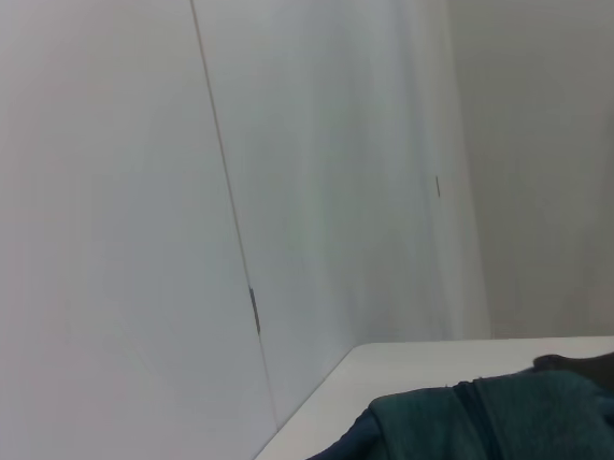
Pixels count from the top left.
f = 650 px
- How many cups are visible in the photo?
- There are no cups visible in the photo.
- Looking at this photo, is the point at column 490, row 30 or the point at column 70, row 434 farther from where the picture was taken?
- The point at column 490, row 30.
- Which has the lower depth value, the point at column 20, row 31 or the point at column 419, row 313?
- The point at column 20, row 31.
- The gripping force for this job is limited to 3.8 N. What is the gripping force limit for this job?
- The gripping force limit for this job is 3.8 N.
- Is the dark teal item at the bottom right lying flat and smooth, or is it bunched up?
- The dark teal item is bunched up.
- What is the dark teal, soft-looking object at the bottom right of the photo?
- A piece of dark teal fabric
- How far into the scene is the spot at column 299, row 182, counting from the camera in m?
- Approx. 0.699 m.
